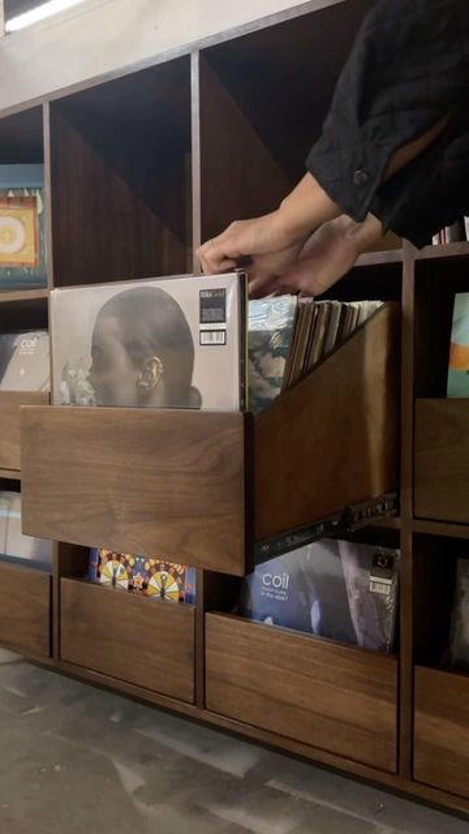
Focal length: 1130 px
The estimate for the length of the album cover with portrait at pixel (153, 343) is 0.29 m.
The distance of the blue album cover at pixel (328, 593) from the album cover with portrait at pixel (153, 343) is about 0.70 m.
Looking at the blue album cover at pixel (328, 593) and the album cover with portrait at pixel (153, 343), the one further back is the blue album cover.
